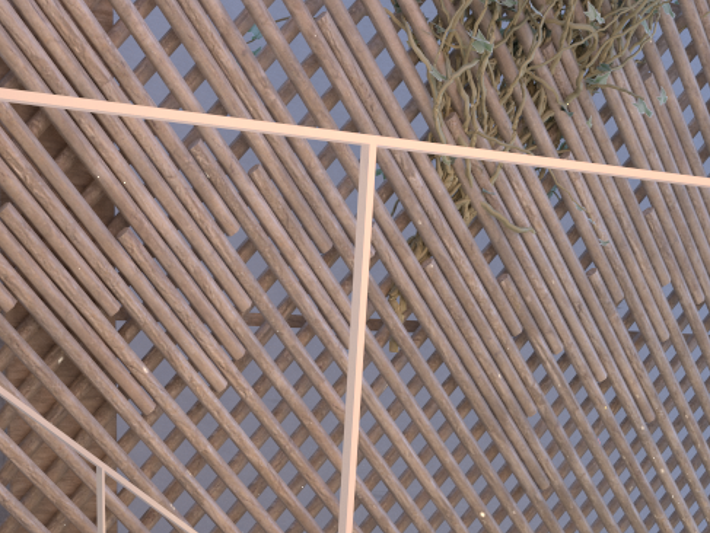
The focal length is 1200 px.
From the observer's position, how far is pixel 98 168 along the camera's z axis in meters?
2.60

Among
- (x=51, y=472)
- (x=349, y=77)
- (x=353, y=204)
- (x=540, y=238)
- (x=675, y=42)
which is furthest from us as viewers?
(x=353, y=204)

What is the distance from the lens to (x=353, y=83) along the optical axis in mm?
2967

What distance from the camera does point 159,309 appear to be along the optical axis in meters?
2.68

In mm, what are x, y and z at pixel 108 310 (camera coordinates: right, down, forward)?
(-500, 82, 2611)

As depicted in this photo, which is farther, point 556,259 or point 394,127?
point 556,259

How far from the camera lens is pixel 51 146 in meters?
2.65

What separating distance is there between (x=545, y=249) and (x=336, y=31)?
772mm

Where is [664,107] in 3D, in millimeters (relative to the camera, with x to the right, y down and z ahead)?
(780, -360, 3520)

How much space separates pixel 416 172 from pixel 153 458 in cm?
89

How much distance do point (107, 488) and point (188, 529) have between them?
0.60 meters

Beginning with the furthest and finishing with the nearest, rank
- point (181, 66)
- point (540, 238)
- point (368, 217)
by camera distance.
point (181, 66)
point (540, 238)
point (368, 217)

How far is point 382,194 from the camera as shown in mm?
3084

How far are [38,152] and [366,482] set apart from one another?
109cm

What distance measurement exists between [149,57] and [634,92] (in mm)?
1348

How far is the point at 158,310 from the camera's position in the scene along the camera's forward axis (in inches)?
105

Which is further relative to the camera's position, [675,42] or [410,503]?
[675,42]

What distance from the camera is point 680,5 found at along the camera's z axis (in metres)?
3.56

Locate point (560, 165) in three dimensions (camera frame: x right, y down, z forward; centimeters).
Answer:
(22, -9, 143)

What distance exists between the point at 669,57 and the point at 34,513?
350 centimetres

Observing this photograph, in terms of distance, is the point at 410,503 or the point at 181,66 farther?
the point at 181,66

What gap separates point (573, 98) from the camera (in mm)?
3302

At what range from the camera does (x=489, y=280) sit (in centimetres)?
320
